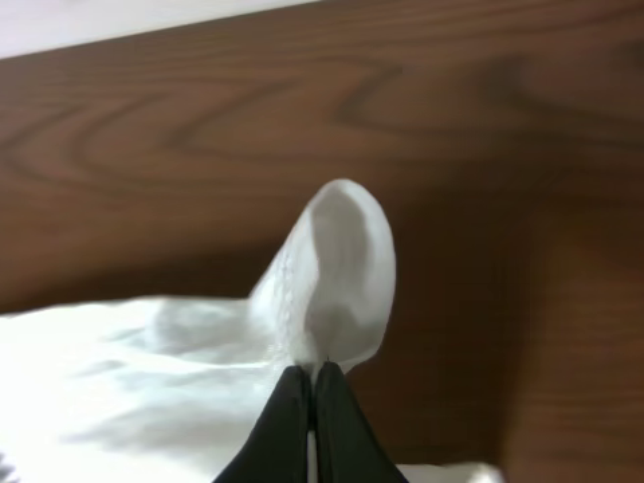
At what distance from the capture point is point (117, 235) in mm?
329

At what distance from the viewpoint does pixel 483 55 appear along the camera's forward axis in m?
0.26

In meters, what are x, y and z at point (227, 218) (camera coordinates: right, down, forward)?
(-0.065, -0.016, 0.300)

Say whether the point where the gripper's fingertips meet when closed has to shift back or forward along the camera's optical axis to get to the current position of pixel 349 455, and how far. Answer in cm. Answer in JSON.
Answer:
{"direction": "back", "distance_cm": 3.6}

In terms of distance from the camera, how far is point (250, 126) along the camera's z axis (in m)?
0.31

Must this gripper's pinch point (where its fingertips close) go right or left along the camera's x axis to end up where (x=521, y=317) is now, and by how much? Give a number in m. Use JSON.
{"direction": "right", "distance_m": 0.105}

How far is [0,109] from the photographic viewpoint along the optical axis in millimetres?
415

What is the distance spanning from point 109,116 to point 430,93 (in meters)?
0.26

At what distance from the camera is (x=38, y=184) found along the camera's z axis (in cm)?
37.2

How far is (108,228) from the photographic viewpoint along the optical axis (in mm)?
334

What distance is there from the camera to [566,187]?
9.18 inches

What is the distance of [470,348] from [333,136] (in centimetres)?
15.4

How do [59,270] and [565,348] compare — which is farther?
[59,270]

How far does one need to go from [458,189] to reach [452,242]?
0.03 meters

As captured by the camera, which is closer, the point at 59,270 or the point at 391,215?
the point at 391,215

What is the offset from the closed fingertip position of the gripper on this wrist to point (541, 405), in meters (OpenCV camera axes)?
(0.110, 0.046, 0.120)

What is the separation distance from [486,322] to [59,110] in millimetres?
392

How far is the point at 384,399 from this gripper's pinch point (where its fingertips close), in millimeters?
159

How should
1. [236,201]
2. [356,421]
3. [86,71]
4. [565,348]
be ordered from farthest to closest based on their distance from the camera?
[86,71], [236,201], [565,348], [356,421]

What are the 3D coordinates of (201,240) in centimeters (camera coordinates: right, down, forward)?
(-8.4, -0.1, 30.3)

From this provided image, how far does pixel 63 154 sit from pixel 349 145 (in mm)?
257

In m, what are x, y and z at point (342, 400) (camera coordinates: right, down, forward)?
(0.004, 0.028, 0.075)

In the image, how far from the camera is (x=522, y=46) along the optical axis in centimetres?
25.7

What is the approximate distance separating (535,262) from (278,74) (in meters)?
0.21

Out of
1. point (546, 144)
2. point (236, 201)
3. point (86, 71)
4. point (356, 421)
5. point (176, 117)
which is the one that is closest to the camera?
point (356, 421)

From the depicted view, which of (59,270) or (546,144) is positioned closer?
(546,144)

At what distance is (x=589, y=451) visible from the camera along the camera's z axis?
0.20 metres
